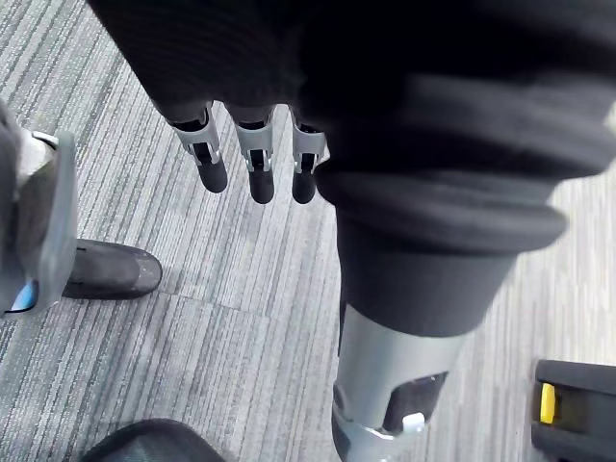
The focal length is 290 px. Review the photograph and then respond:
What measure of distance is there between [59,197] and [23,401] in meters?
0.420

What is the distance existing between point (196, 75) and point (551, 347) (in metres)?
1.511

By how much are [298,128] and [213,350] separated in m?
0.456

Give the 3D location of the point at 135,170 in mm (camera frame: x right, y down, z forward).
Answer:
(-288, -110, 468)

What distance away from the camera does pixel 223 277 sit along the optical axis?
511mm

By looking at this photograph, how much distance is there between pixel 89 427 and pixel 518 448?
3.758ft

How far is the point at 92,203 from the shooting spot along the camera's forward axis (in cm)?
43.3

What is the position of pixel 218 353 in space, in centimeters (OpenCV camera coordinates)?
(-16.3, 19.2, 49.1)

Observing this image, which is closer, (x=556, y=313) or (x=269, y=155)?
(x=269, y=155)

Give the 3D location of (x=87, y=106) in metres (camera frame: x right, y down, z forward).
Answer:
(-0.355, -0.208, 0.454)

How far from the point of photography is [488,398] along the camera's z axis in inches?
32.69

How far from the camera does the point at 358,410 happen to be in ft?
0.243

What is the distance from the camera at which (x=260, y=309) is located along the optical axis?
533mm

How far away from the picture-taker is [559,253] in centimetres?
128.4

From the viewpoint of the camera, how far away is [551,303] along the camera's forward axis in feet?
3.899

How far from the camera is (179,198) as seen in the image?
49.4 cm

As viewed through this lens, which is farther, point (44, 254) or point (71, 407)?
point (71, 407)

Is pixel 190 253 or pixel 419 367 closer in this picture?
pixel 419 367

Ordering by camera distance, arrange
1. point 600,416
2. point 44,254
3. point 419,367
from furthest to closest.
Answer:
point 600,416 → point 44,254 → point 419,367

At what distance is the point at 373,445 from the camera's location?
0.079 meters

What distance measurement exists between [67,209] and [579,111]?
0.181 meters

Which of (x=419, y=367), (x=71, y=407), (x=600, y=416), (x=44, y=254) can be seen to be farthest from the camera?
(x=600, y=416)

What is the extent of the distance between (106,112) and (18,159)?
43.1 cm
